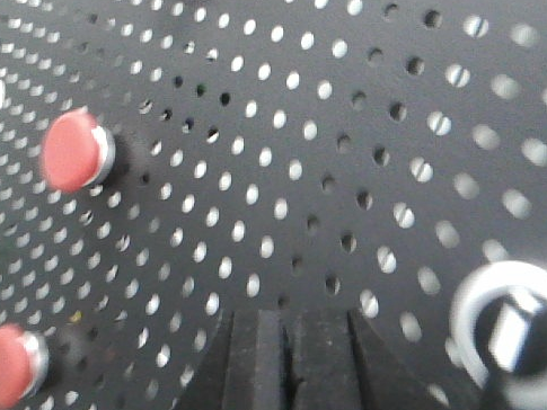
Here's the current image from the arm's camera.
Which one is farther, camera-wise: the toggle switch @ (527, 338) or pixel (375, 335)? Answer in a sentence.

For the toggle switch @ (527, 338) versus pixel (375, 335), the deeper object is the toggle switch @ (527, 338).

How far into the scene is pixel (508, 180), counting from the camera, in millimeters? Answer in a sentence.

Pixel (508, 180) has a depth from the camera of 170 mm.

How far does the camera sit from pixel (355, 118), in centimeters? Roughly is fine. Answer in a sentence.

Pixel (355, 118) is at a depth of 20 cm.

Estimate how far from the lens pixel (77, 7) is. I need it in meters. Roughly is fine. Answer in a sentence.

Pixel (77, 7) has a depth from the camera of 0.31 m.

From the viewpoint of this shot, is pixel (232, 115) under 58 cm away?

Yep

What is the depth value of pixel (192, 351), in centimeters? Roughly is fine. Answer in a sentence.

In this image, the depth of pixel (192, 351) is roughly 24 cm.

